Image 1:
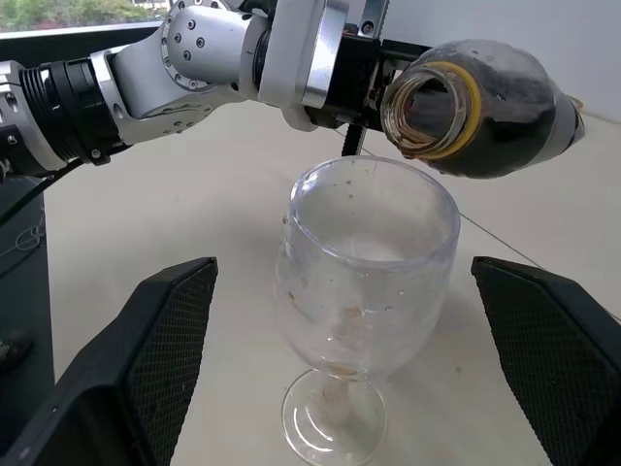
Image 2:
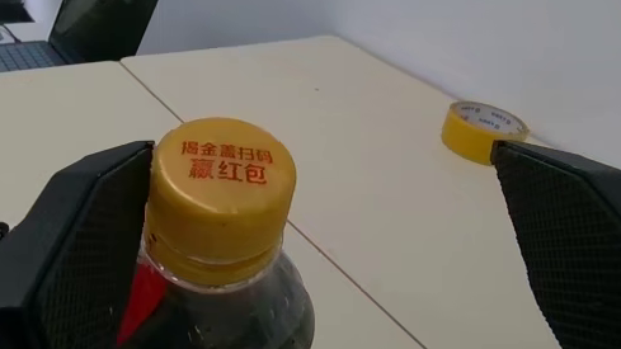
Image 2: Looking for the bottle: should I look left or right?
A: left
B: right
A
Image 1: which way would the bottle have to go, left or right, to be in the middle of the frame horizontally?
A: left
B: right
A
